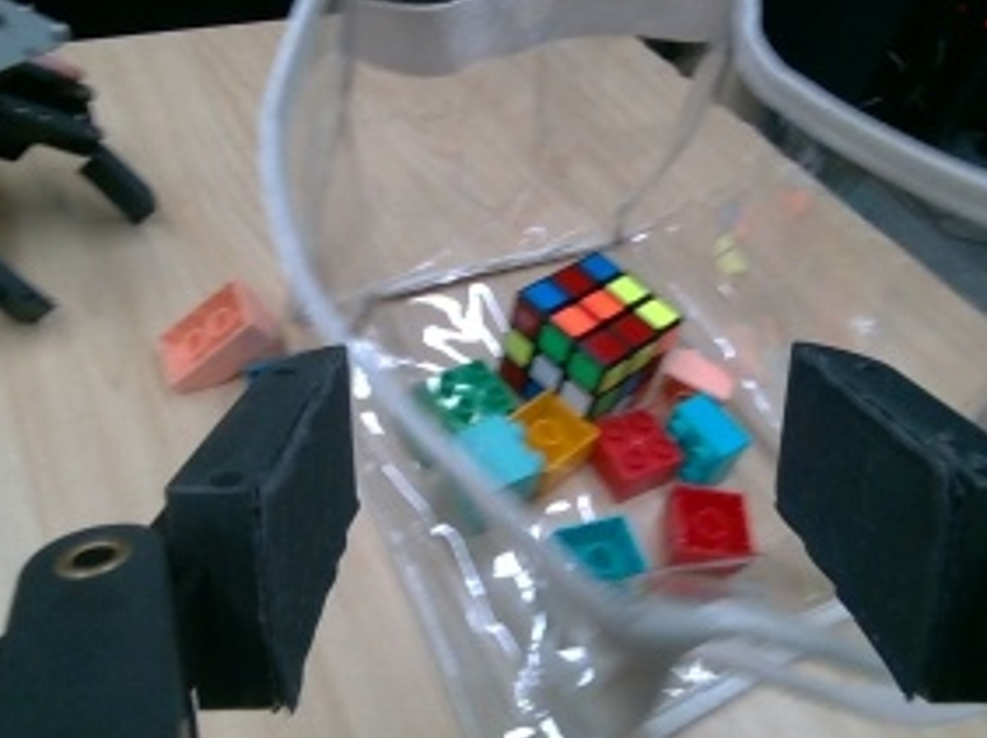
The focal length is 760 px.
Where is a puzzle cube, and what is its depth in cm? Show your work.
Position in the image: (593, 330)
Edge pixels: (519, 292), (642, 384)
Apparent size = sqrt((642 - 519)**2 + (384 - 292)**2) = 154 px
Actual size ~ 7.1 cm
Distance = focal length * actual size / apparent size = 760 * 7.1 / 154 = 35.0 cm
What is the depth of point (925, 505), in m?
0.072
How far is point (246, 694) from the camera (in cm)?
7.1
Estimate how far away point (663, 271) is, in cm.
45.1
